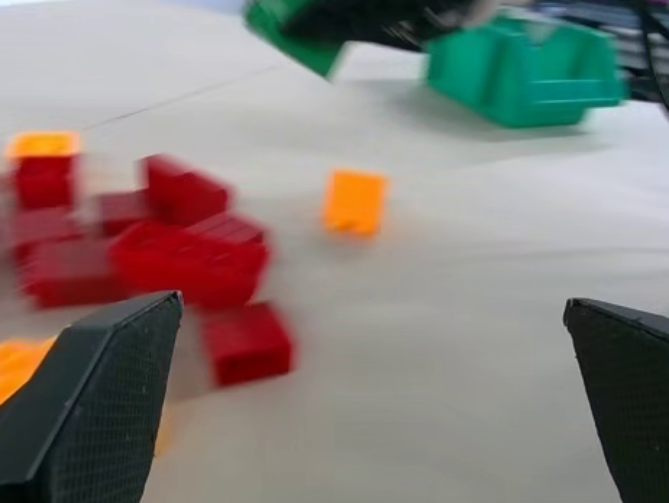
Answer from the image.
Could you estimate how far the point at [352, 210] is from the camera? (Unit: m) around 0.330 meters
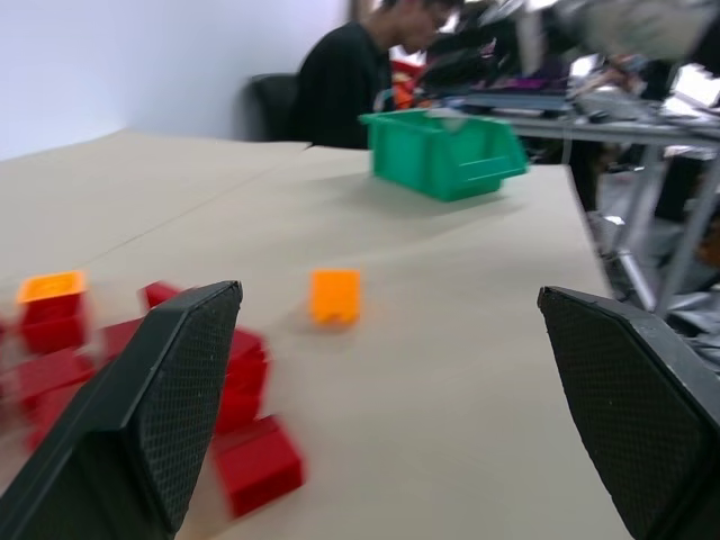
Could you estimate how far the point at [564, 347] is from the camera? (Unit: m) around 0.093 meters
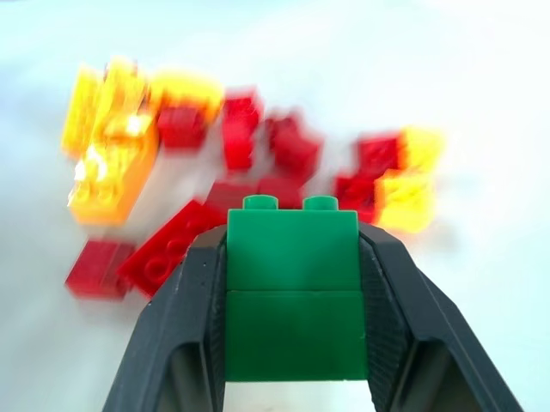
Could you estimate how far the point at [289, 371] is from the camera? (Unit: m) around 0.076 meters
